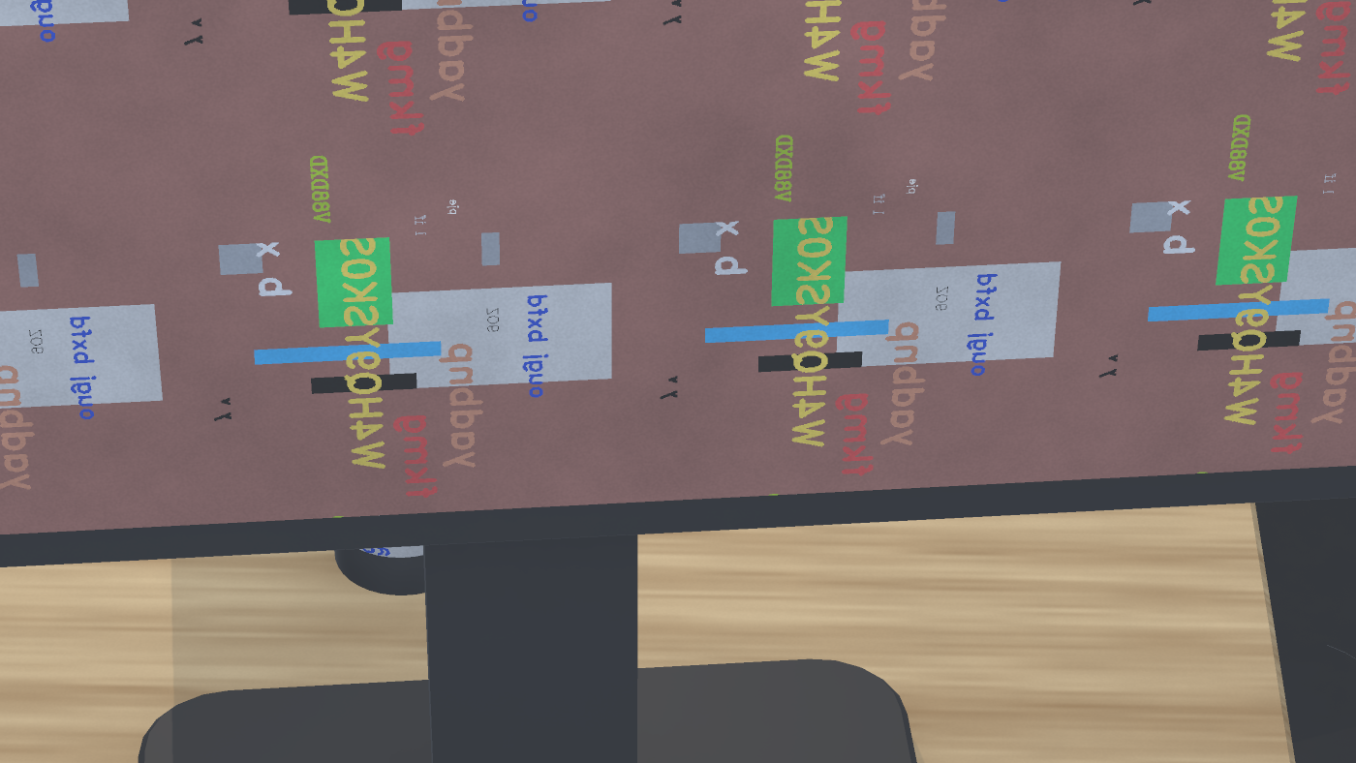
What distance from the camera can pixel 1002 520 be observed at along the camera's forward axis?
4.105ft

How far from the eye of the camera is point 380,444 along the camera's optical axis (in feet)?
3.31

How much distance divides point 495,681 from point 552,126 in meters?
0.18

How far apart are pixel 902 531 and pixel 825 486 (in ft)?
0.72

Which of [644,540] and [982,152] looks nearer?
[982,152]

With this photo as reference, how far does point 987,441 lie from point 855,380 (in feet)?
0.13

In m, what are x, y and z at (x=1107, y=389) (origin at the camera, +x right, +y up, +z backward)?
(0.108, -0.002, -1.020)

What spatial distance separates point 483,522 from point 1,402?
126 mm

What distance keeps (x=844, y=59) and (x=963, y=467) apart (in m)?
0.13

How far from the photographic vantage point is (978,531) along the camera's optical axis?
1247 mm

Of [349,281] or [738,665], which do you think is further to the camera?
[738,665]

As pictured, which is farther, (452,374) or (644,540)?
(644,540)

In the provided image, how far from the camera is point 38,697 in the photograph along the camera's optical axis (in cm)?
118.4

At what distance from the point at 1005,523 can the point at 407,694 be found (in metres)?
0.20

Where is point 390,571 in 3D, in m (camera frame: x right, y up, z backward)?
(-0.086, -0.057, -1.215)

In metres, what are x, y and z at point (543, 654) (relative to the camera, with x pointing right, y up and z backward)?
(-0.035, -0.072, -1.071)

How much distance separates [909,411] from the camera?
1.02m

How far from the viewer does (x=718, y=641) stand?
120.6 centimetres

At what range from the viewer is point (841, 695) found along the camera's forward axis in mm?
1173

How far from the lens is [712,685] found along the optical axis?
3.858 ft

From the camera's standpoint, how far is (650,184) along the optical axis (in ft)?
3.18
